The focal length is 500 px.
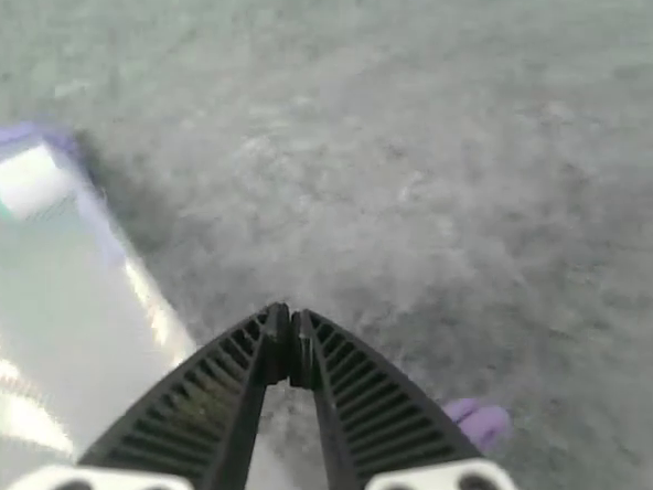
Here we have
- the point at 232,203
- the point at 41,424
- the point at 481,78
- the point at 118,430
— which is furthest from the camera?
the point at 481,78

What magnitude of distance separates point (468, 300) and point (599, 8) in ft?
0.54

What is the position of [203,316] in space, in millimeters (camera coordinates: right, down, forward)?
(-44, 26, 180)

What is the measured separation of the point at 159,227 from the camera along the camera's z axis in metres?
0.19

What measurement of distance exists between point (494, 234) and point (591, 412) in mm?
69

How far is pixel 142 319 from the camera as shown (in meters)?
0.18

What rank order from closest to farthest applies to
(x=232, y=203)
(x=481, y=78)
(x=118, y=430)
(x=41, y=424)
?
(x=118, y=430) < (x=41, y=424) < (x=232, y=203) < (x=481, y=78)

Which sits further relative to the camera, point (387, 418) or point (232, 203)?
point (232, 203)

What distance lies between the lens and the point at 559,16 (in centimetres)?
23.4

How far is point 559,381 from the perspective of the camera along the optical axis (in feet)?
0.56

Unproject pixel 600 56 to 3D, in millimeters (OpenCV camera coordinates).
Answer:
(124, -85, 224)

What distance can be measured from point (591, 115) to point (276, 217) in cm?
14.2

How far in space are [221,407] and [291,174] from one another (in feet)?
0.40

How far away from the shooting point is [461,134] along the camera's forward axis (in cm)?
20.9

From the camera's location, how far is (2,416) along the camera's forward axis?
0.545 ft

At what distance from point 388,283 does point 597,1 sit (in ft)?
0.58

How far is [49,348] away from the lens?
17.3cm

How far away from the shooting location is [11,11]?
0.24 m

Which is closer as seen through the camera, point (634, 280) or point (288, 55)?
point (634, 280)

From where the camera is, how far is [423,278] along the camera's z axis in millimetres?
185

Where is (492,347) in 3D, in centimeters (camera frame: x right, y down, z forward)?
(5.8, 3.6, 17.5)

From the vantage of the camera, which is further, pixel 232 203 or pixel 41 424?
pixel 232 203

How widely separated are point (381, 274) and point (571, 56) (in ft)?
0.45
